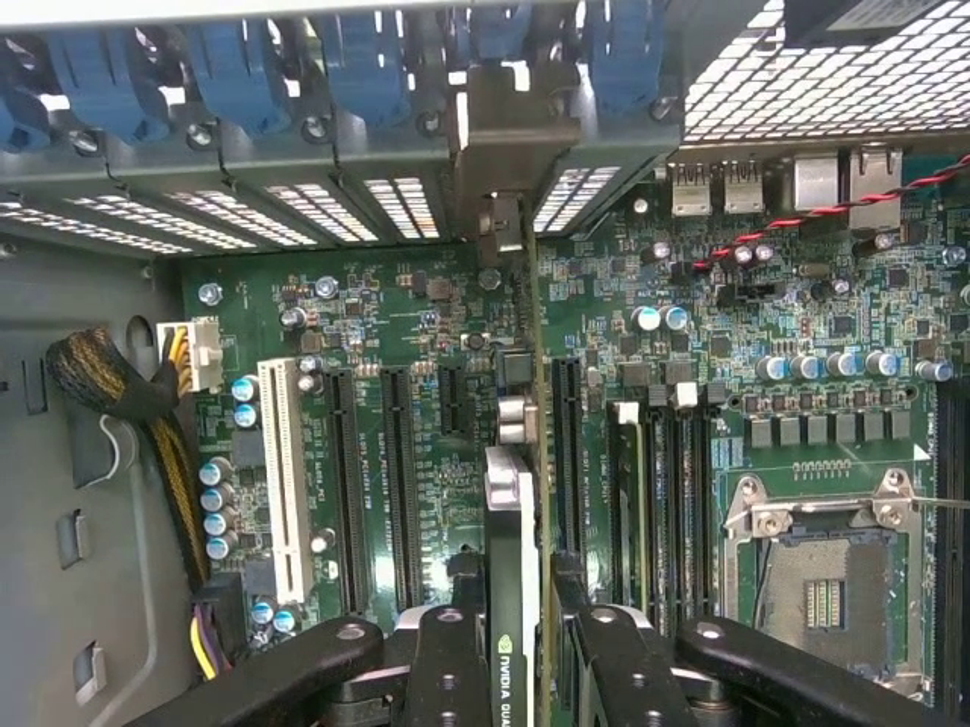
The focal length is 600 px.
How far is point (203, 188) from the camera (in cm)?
11.9
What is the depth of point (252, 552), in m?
0.219
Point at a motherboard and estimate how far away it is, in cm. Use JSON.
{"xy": [743, 405], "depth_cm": 21.9}
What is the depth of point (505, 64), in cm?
9.9
